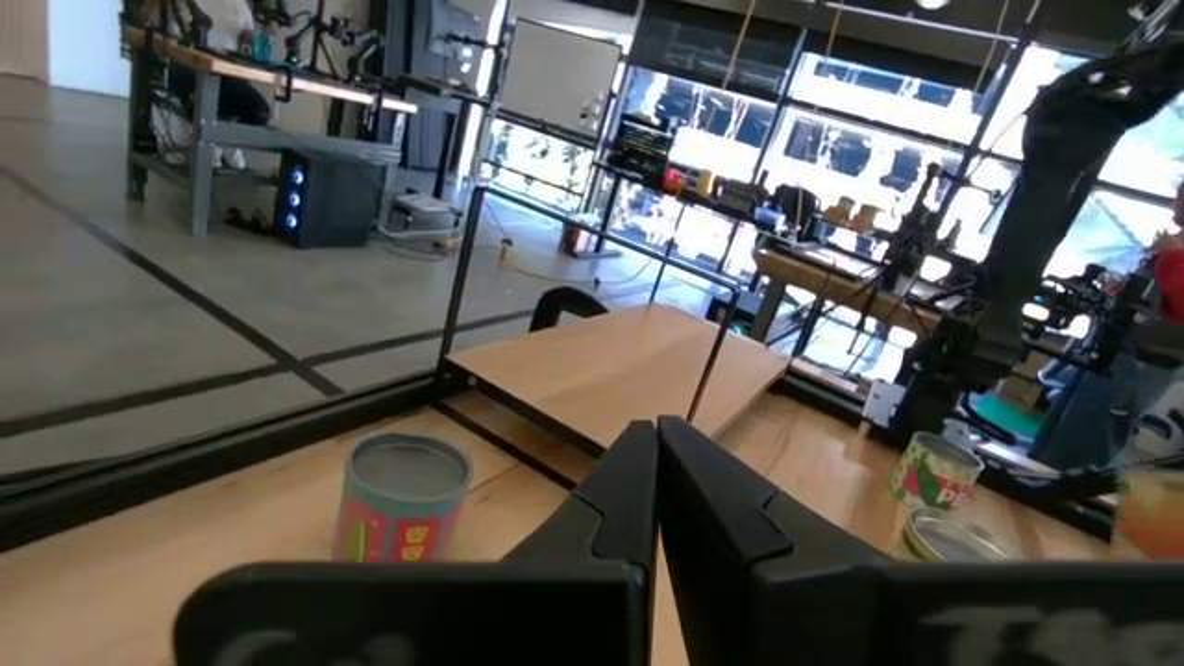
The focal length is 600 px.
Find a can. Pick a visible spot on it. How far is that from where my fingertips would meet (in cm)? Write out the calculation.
Where the fingertips would meet: at (653, 444), depth ≈ 11.0 cm
Can: at (409, 472), depth ≈ 32.0 cm
Ahead = object depth - fingertip depth = 32.0 - 11.0 = 21.0 cm
Right of the fingertips ≈ -11.1 cm
Down from the fingertips ≈ 5.2 cm
Total distance = sqrt(ahead^2 + right^2 + down^2) = sqrt(21.0^2 + (-11.1)^2 + 5.2^2) = 24.3 cm
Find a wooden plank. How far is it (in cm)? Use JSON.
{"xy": [605, 370], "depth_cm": 53.8}
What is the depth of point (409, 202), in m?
4.09
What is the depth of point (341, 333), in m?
2.50
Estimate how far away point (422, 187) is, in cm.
455.5
